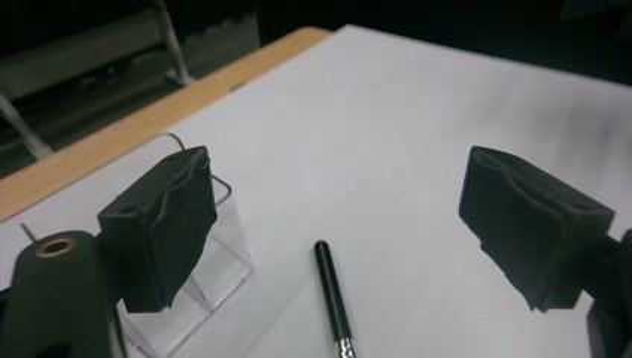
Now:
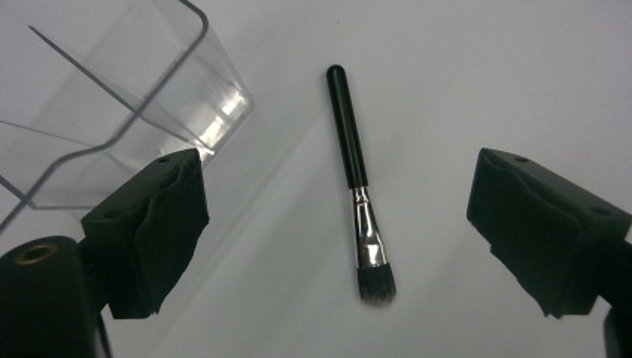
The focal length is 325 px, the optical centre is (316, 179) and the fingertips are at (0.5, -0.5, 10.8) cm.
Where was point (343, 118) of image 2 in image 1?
[328, 278]
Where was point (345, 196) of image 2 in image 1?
[331, 351]
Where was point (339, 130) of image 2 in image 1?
[324, 289]
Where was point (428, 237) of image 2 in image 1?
out of view
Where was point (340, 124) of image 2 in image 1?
[325, 283]
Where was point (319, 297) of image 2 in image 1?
out of view
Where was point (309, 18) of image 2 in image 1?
[302, 212]
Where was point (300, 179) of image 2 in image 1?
[288, 337]
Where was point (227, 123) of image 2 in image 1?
[229, 286]
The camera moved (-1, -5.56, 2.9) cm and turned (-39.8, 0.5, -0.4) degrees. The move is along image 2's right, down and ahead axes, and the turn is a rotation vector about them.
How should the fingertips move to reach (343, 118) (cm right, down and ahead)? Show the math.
Same point in image 1: (328, 278)
Lens distortion: small
Without the rotation = (328, 278) rotated by (39.8, -0.5, 0.4) degrees = (326, 42)
Shift in y = 42 - 118 = -76 px
Pixels from centre = 42 - 179 = -137 px
Depth = (focal length * move down - pixels from centre * move ahead) / shift = (325 * (-5.56) - (-137) * 2.9) / (-76) = (-1807 - (-397.3)) / (-76) = -1409.7 / (-76) = 18.5 cm
Right of the camera = (x - centre x) * depth / focal length = (343 - 316) * 18.5 / 325 = 1.5 cm
Down from the camera = (y - centre y) * depth / focal length = (118 - 179) * 18.5 / 325 = -3.5 cm
Offset = (right, down, depth) - fingertips = (1.5, -3.5, 18.5) - (0.5, -0.5, 10.8) = (1.0, -3.0, 7.7) cm
Would the fingertips close on that exact spot? no
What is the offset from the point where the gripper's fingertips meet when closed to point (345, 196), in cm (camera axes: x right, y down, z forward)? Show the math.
Same point in image 1: (331, 351)
Lens distortion: small
Without the rotation = (331, 351) rotated by (39.8, -0.5, 0.4) degrees = (326, 111)
Shift in y = 111 - 196 = -85 px
Pixels from centre = 111 - 179 = -68 px
Depth = (focal length * move down - pixels from centre * move ahead) / shift = (325 * (-5.56) - (-68) * 2.9) / (-85) = (-1807 - (-197.2)) / (-85) = -1609.8 / (-85) = 18.9 cm
Right of the camera = (x - centre x) * depth / focal length = (345 - 316) * 18.9 / 325 = 1.7 cm
Down from the camera = (y - centre y) * depth / focal length = (196 - 179) * 18.9 / 325 = 1.0 cm
Offset = (right, down, depth) - fingertips = (1.7, 1.0, 18.9) - (0.5, -0.5, 10.8) = (1.2, 1.5, 8.1) cm
Would the fingertips close on that exact spot? no
